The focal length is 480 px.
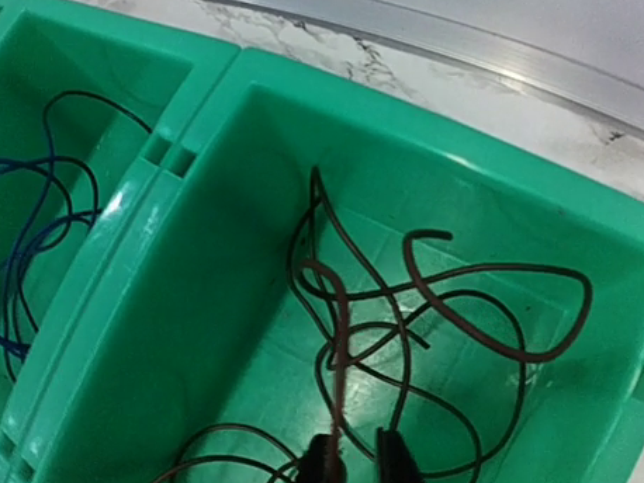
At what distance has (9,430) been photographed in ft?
0.335

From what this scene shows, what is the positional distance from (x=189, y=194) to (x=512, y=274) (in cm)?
10.6

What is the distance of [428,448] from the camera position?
15.0cm

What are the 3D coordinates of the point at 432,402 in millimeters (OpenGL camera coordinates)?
(36, -54, -154)

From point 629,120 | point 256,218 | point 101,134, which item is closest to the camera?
point 256,218

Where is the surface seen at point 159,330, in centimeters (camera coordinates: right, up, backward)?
(-4.2, -2.3, -12.0)

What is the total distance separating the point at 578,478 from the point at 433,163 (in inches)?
2.79

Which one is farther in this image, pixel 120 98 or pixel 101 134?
pixel 101 134

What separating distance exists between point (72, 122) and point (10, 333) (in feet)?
0.344

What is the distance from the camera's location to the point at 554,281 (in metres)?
0.142

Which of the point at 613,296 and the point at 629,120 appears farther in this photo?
the point at 629,120

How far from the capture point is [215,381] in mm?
165

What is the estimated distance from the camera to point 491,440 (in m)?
0.146

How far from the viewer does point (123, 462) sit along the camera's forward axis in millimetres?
130

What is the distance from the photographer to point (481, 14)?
0.194 m

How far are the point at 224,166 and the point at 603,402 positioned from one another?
10.0 centimetres

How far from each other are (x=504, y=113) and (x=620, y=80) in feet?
0.192

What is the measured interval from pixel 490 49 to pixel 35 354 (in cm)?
20.7

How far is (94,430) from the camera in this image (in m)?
0.111

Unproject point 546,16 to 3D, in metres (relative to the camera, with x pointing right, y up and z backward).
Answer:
(0.093, 0.094, -0.173)

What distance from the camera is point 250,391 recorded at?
170mm

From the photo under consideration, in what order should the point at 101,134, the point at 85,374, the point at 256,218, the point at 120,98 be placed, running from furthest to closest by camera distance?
the point at 101,134 > the point at 120,98 > the point at 256,218 > the point at 85,374

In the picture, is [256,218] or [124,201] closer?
[124,201]
